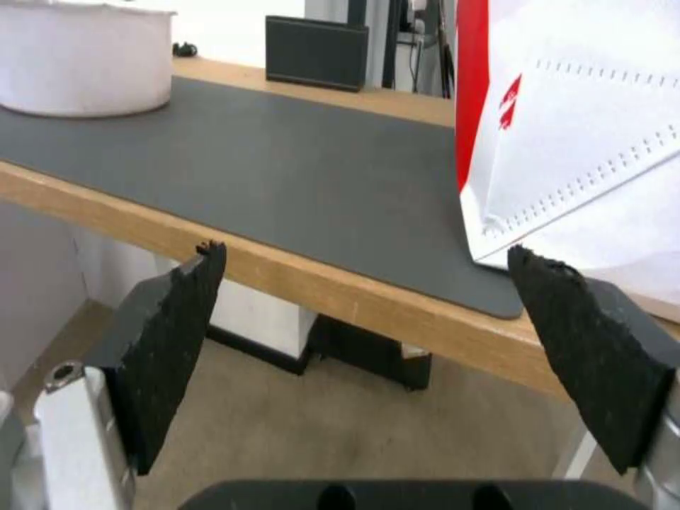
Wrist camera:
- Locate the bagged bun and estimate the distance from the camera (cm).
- no bagged bun visible
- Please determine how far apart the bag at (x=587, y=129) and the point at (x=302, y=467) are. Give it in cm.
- ~107.5 cm
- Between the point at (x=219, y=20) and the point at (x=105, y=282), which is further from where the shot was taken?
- the point at (x=105, y=282)
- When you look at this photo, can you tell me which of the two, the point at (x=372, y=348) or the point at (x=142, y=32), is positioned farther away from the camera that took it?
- the point at (x=372, y=348)
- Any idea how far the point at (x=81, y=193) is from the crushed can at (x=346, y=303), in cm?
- not visible
